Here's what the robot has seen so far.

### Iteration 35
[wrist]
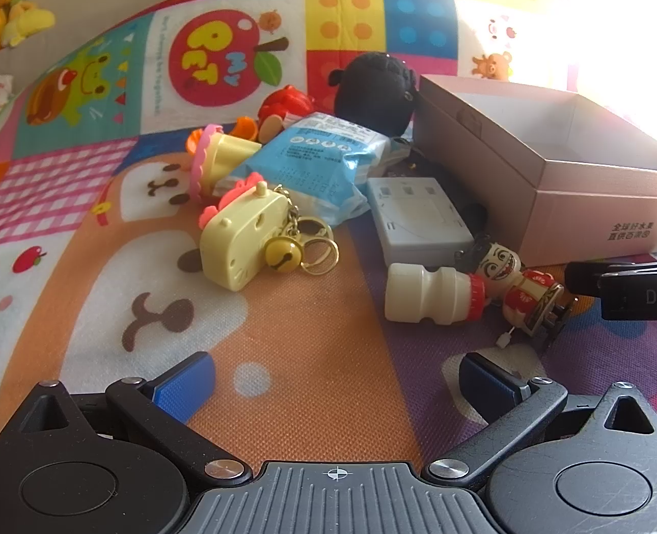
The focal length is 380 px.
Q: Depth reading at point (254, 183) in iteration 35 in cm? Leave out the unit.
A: 19.3

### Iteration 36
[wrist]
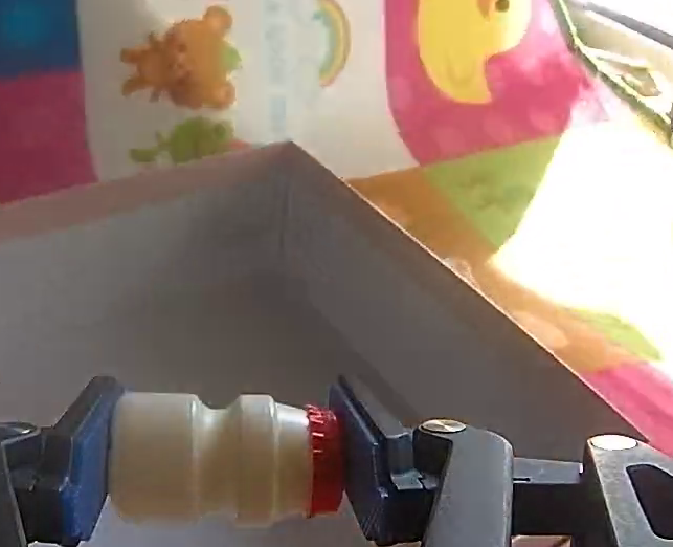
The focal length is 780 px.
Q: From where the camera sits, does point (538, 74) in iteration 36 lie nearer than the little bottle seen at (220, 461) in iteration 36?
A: no
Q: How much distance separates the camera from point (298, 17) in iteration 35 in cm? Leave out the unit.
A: 38.4
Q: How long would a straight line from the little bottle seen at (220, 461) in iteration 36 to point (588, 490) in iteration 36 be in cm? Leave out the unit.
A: 5.9
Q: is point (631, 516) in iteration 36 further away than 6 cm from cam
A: yes
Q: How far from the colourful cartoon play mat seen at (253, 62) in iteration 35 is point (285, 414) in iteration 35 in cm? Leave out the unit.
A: 39.5
